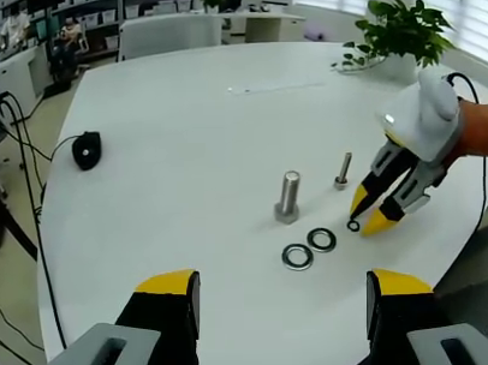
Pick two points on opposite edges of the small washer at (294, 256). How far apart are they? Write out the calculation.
Physical size: about 3.6 cm
Endpoints: (281, 256), (313, 256)
Size in the image = 313 - 281 = 32 px
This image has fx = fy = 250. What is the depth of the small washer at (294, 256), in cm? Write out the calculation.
Distance from the camera = focal length * physical size / size in the image = 250 * 3.6 / 32 = 28.1 cm
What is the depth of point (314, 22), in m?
3.338
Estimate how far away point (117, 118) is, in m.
0.492
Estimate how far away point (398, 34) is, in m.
0.820
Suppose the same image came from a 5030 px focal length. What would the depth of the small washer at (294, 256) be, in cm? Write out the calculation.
Distance from the camera = focal length * physical size / size in the image = 5030 * 3.6 / 32 = 565.9 cm
